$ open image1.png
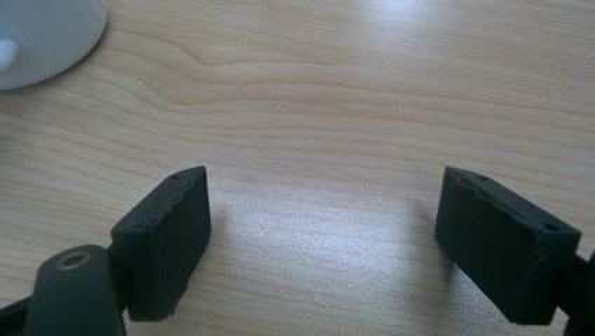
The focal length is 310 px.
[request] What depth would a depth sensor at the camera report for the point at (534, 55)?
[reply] 5.8in.
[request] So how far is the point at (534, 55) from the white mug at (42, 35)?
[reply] 8.6in.
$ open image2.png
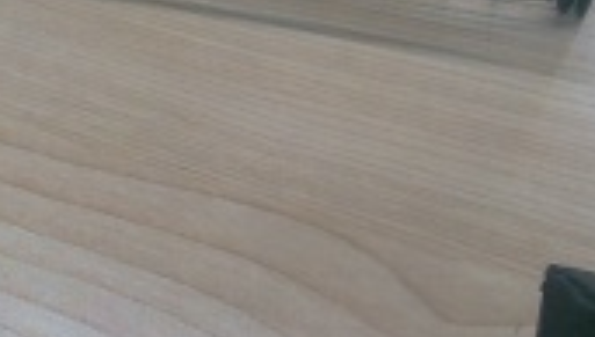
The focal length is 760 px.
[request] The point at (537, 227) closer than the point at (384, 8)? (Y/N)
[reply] Y.
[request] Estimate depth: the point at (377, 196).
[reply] 6.7in.
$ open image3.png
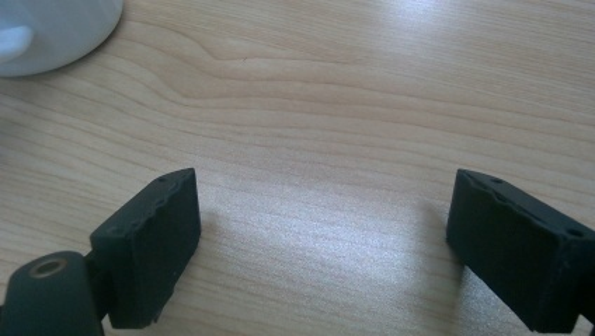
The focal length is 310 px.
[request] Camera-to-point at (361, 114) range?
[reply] 5.0in.
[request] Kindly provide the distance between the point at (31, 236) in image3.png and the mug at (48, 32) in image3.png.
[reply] 3.2in.
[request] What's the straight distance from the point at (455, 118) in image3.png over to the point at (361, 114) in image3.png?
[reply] 1.5in.
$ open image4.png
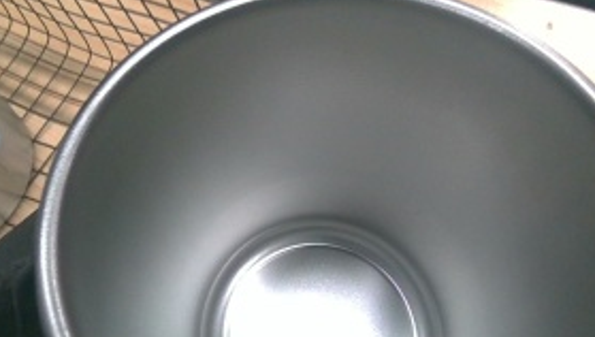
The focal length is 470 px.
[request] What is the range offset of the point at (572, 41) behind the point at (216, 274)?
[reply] 4.8in.
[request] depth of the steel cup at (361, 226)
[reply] 4.6in.
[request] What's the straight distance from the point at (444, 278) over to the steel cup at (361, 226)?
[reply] 0.9in.
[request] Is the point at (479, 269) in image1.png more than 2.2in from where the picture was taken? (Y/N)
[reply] Y.
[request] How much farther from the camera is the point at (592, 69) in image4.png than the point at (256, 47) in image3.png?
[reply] 3.2in.
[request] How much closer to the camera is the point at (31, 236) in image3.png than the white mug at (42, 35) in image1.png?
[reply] 0.8in.
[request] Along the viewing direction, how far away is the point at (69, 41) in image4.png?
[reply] 9.2in.
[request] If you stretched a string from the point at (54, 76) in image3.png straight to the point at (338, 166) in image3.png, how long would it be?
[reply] 5.2in.
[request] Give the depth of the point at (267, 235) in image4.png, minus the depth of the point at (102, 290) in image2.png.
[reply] -1.4in.
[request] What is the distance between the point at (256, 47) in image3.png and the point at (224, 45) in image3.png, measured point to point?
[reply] 0.6in.
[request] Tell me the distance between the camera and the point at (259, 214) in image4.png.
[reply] 4.5in.
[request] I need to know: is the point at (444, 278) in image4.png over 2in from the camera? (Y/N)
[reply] Y.
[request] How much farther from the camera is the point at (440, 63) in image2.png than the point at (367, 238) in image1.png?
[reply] 3.7in.
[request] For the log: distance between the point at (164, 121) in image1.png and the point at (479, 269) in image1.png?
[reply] 4.8in.
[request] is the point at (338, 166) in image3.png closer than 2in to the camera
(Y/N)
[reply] N.
